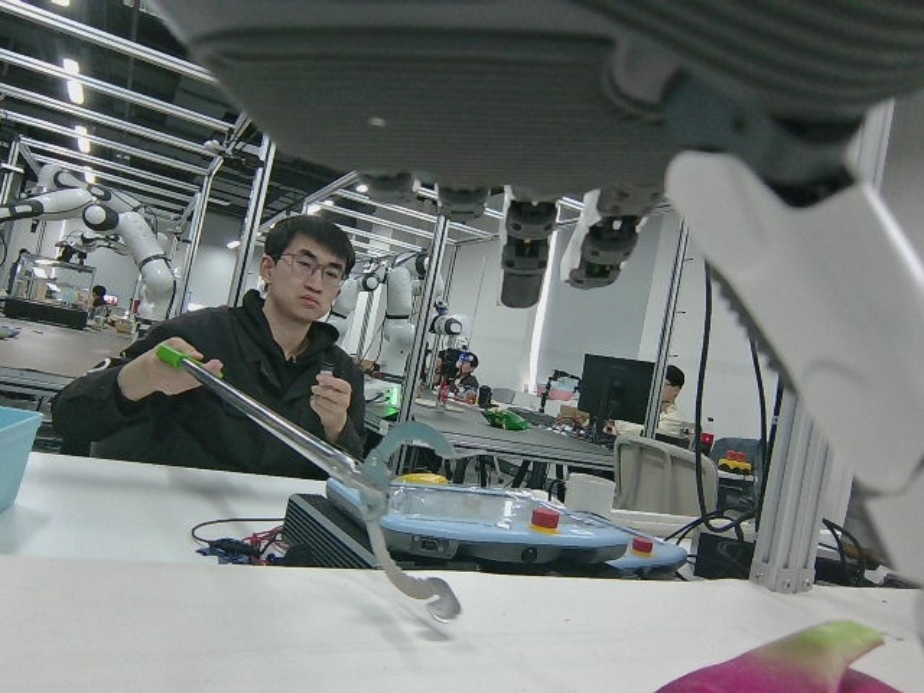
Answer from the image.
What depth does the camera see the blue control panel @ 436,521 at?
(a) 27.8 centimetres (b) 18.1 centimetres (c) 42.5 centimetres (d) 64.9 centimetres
(d) 64.9 centimetres
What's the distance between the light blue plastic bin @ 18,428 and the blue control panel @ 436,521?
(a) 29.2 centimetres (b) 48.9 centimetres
(b) 48.9 centimetres
